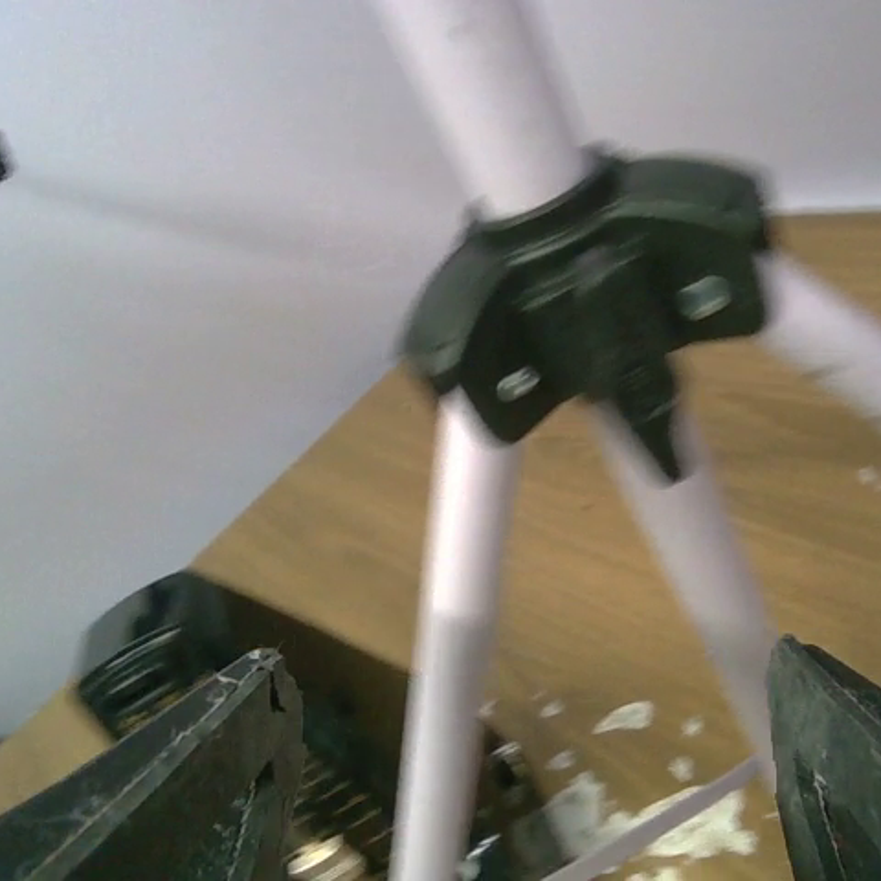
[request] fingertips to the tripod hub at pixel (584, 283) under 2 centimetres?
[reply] No
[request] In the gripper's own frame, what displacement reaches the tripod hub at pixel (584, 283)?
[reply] 0.8 centimetres to the right / 4.5 centimetres up / 3.8 centimetres forward
